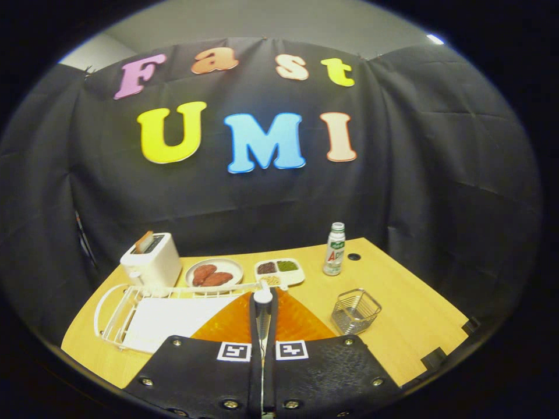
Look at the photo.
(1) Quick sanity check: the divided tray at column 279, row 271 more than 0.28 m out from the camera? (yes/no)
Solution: yes
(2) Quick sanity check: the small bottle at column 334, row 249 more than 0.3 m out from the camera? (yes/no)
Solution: yes
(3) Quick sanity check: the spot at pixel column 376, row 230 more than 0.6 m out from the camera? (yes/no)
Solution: yes
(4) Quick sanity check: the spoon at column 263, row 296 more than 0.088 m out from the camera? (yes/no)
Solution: yes
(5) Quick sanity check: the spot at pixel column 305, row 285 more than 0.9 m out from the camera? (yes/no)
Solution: no
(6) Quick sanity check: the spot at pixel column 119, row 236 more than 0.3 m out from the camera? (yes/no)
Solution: yes
